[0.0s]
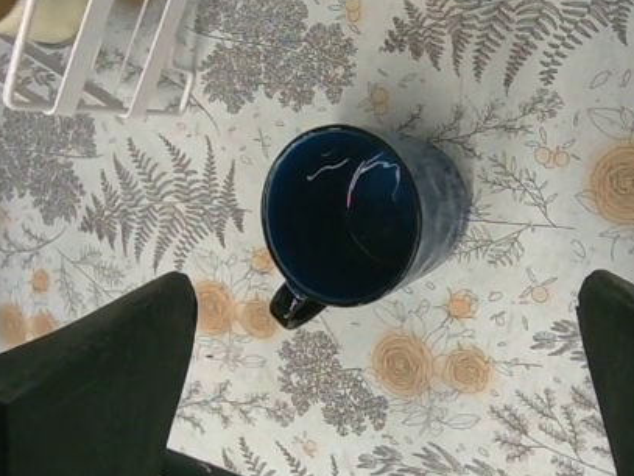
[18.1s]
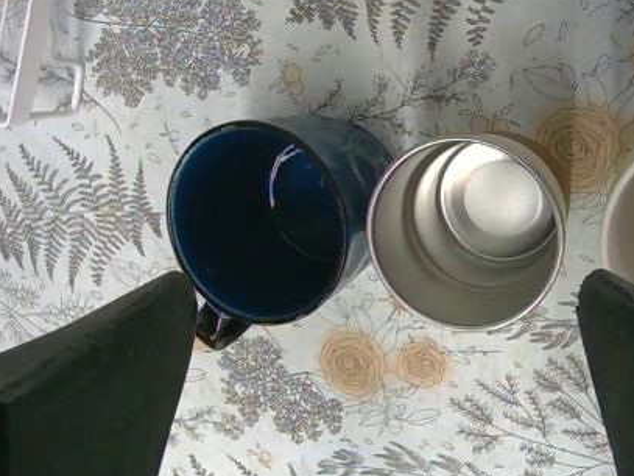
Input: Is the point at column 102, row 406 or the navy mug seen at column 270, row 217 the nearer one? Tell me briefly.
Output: That would be the point at column 102, row 406.
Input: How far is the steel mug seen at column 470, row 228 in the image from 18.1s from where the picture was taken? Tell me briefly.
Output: 34 centimetres.
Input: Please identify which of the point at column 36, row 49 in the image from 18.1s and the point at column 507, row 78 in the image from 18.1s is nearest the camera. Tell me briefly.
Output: The point at column 507, row 78 in the image from 18.1s is nearer the lens.
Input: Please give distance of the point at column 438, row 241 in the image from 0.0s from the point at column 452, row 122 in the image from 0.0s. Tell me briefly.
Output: It comes to 8 centimetres.
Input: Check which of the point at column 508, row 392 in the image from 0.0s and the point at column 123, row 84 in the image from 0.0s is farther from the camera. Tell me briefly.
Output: The point at column 123, row 84 in the image from 0.0s is further away.
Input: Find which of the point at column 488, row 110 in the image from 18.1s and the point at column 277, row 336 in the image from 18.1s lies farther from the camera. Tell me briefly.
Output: The point at column 277, row 336 in the image from 18.1s is the more distant one.
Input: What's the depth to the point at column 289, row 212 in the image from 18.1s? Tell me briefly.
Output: Its depth is about 37 centimetres.
